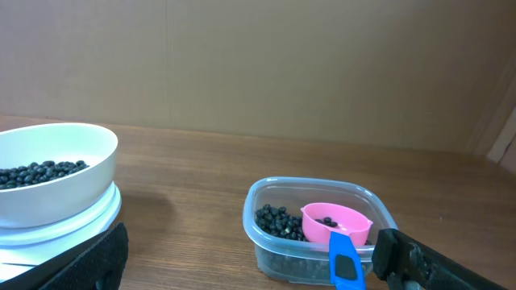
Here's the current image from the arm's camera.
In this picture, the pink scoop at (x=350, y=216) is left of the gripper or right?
right
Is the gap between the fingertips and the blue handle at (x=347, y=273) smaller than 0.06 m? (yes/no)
no
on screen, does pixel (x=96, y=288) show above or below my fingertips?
below
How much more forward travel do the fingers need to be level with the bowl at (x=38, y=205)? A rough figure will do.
0.13 m
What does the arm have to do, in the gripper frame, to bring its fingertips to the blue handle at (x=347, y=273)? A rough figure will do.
0.07 m right, 0.10 m down, 0.06 m forward
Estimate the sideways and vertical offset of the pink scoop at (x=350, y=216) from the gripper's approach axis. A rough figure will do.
0.11 m right, 0.14 m down
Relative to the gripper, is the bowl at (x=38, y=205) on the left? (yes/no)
yes
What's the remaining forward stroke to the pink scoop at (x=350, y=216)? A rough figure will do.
0.18 m
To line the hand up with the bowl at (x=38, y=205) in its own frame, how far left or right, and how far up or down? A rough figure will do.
0.21 m left, 0.09 m down
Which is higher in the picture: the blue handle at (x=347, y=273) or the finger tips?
the finger tips
